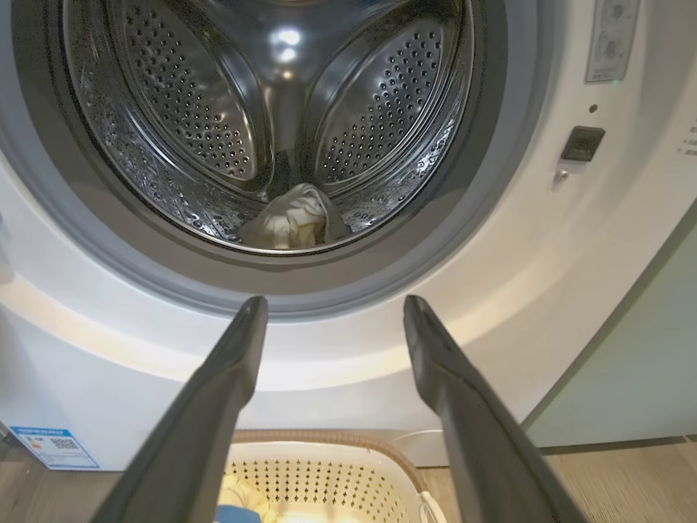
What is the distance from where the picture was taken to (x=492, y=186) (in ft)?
0.797

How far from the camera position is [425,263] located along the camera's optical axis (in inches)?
11.19

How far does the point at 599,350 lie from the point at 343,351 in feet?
0.821

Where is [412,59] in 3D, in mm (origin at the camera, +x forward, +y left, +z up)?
(470, -87, 270)

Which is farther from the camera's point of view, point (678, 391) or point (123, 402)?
point (678, 391)

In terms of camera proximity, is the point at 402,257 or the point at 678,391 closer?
the point at 402,257

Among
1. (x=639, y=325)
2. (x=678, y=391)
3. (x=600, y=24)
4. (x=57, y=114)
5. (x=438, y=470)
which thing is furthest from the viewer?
(x=438, y=470)

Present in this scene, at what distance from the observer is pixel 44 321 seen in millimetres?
272

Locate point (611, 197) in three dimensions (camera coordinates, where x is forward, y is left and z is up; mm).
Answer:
(242, -180, 43)

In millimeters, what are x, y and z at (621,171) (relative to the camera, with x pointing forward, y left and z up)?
(233, -181, 60)

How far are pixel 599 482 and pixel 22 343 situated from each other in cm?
76.1

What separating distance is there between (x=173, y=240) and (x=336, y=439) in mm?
277

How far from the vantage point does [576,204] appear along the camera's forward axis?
0.255m

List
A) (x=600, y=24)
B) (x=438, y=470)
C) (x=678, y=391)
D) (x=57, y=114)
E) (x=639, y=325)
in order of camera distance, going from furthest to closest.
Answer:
(x=438, y=470) > (x=678, y=391) > (x=639, y=325) > (x=57, y=114) > (x=600, y=24)

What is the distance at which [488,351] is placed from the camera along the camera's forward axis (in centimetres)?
33.5

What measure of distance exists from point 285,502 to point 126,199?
413mm

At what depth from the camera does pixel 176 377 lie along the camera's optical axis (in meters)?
0.327

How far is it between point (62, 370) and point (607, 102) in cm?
46.9

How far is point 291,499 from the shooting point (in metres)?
0.455

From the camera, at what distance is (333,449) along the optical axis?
0.405 meters

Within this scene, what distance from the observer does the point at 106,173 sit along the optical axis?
10.45 inches

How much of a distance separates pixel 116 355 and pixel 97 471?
31.5 centimetres
